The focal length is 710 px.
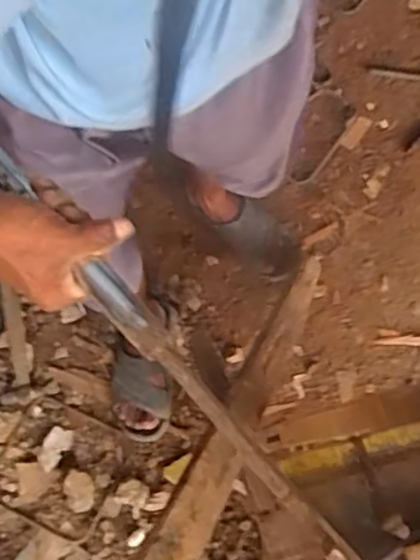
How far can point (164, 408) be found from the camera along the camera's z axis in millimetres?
1272

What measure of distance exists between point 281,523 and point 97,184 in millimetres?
409

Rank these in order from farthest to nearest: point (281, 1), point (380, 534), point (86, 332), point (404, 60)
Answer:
point (404, 60) > point (86, 332) > point (281, 1) > point (380, 534)

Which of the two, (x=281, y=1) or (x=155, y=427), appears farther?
(x=155, y=427)

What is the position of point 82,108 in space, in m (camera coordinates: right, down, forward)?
(-0.110, -0.147, 0.619)

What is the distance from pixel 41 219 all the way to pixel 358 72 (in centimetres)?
125.2

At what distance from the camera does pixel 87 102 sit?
0.613 m

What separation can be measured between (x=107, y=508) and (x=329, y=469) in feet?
2.734

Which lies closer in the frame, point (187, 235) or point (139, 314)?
point (139, 314)

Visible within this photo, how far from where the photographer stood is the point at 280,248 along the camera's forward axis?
1425 millimetres

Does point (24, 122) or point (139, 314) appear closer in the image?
point (139, 314)

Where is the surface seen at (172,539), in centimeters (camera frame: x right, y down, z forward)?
(-4.1, 28.1, 75.2)

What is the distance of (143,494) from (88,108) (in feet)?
2.642

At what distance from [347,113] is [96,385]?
78.6 cm

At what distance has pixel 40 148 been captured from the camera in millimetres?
688

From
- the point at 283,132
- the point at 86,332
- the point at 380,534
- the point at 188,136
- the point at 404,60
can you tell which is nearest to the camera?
the point at 380,534

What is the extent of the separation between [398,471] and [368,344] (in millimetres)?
881

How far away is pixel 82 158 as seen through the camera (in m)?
0.725

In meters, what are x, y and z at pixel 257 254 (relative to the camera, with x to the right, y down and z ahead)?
(0.096, -0.050, 1.420)

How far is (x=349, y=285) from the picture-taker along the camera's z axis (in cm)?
140.9

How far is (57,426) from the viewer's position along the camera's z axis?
129.8cm

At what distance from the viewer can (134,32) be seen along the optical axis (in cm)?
54.1

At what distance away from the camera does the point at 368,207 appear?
1.464 meters
